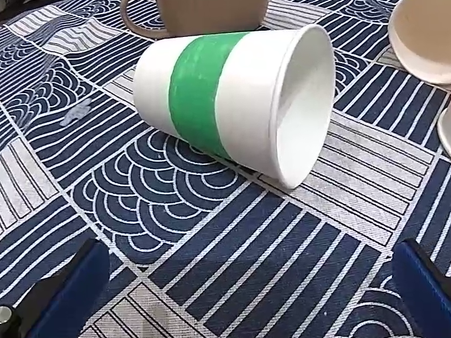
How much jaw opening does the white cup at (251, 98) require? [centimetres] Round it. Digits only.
6
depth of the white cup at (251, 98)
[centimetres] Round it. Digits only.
14
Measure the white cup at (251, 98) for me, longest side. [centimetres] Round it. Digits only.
10
